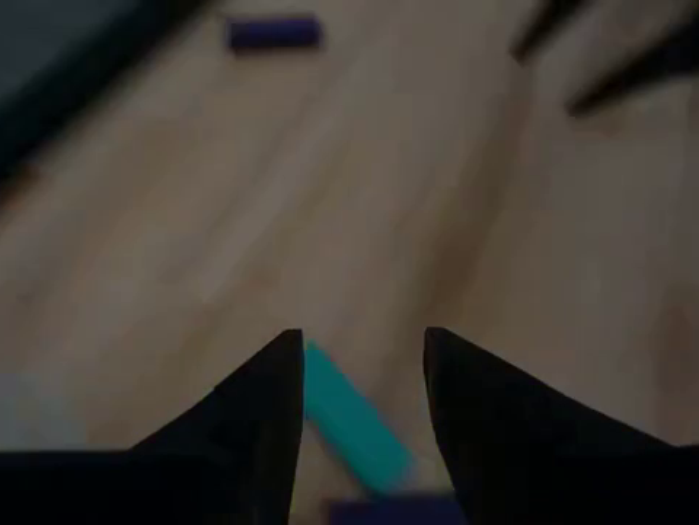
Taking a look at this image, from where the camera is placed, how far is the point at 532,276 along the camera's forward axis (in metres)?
0.284

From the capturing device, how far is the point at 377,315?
0.259m

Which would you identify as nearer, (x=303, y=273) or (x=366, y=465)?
(x=366, y=465)

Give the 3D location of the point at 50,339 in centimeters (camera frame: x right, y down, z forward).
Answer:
(-15.2, 3.9, 22.9)

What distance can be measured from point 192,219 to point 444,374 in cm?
22.3

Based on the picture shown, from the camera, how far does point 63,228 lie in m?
0.263

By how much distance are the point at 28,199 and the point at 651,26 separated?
525 mm

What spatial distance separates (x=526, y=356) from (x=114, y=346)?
21.5 centimetres

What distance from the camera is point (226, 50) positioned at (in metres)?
0.361

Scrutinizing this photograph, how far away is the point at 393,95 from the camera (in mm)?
355

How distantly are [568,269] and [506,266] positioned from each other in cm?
3.9

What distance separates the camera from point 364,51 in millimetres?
379

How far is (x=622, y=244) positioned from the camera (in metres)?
0.305

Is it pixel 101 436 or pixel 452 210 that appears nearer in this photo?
pixel 101 436

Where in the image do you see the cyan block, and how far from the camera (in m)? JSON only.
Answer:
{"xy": [348, 423], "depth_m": 0.212}

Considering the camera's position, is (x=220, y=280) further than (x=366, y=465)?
Yes

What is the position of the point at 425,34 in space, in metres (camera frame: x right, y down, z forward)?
(0.064, -0.191, 0.400)

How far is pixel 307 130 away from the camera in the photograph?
0.326 meters
